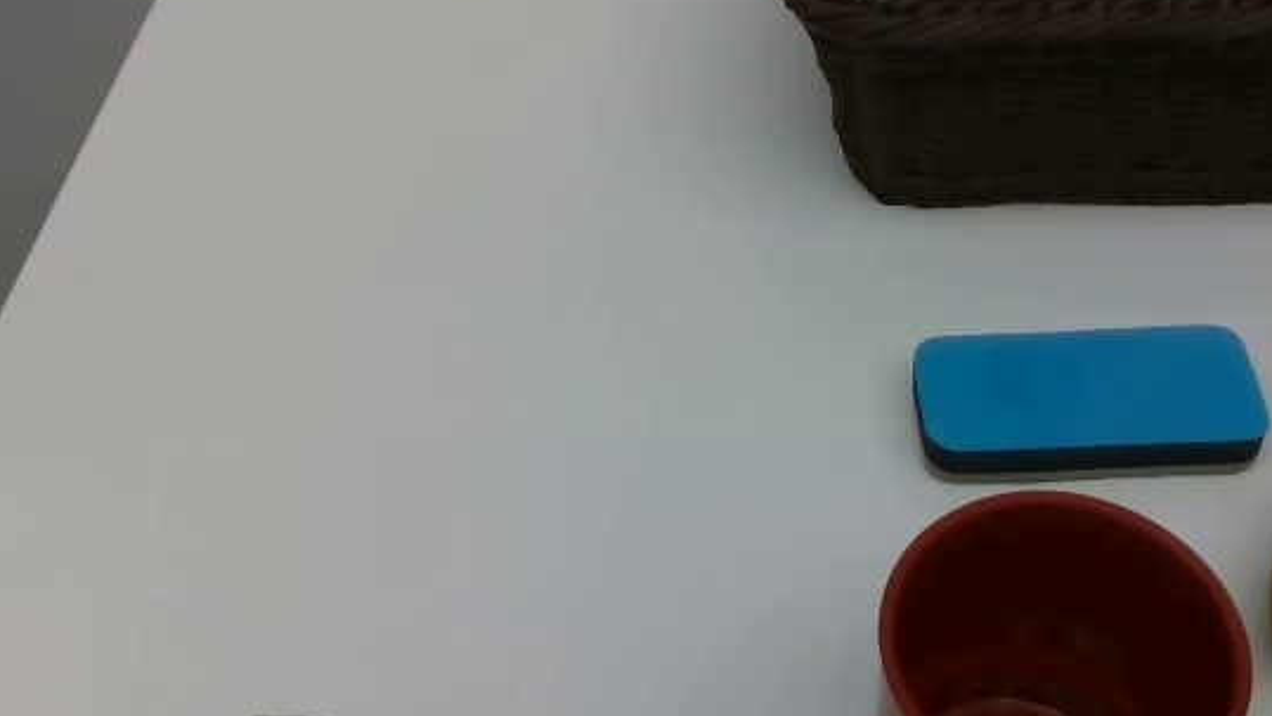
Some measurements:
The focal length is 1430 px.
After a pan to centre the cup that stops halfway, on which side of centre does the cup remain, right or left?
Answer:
Right.
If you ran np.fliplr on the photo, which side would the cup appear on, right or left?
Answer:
Left.
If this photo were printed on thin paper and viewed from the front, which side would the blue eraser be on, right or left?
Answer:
Right.
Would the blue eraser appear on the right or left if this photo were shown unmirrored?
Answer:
Right.
